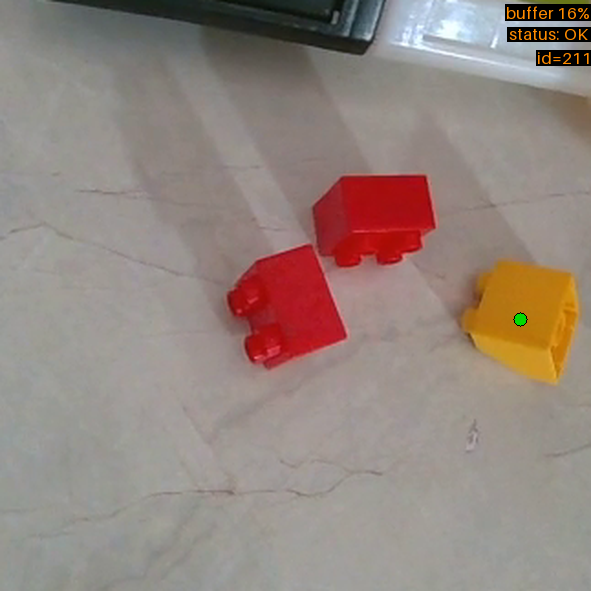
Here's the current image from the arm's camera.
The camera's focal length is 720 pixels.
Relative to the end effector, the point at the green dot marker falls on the right.
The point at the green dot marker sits 25.2 cm from the camera.
